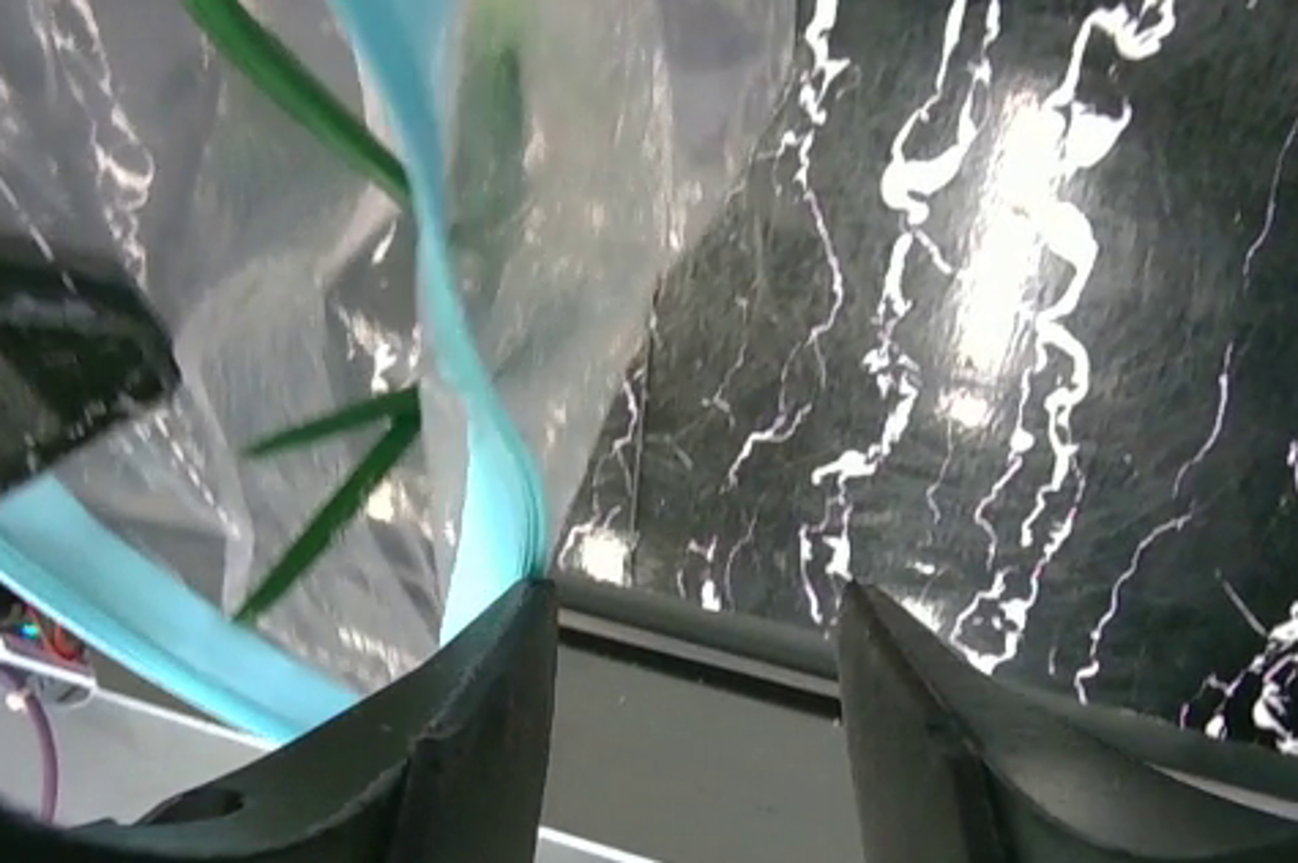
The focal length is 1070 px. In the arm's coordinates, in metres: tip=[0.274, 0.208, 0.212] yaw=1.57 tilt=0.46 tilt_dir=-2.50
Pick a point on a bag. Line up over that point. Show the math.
Bag: at (20, 83)
Spot straight below the gripper: (897, 209)
Gap right in the picture ≈ -0.315 m
Gap up in the picture ≈ 0.028 m
Picture right, in the arm's axes = (cos(yaw), sin(yaw)) = (cos(1.57), sin(1.57)) = (0.001, 1.000)
Picture up, in the arm's axes = (-sin(yaw), cos(yaw)) = (-1.000, 0.001)
Move = gap right × picture right + gap up × picture up = -0.315 × (0.001, 1.000) + 0.028 × (-1.000, 0.001) = (-0.028, -0.315) m
Goal = tip + move = (0.274, 0.208) + (-0.028, -0.315) = (0.246, -0.107) m
Length of the move = √((-0.028)² + (-0.315)²) = 0.316 m
Lined up before the move (within 0.02 m)? 0.316 ≥ 0.02, so no
